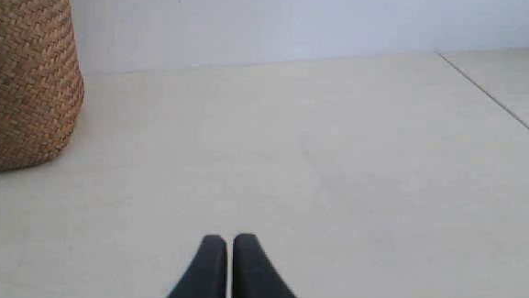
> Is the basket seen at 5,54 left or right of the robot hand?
Left.
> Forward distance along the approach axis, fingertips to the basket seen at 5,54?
31.3 centimetres.
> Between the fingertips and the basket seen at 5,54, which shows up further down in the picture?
The fingertips.
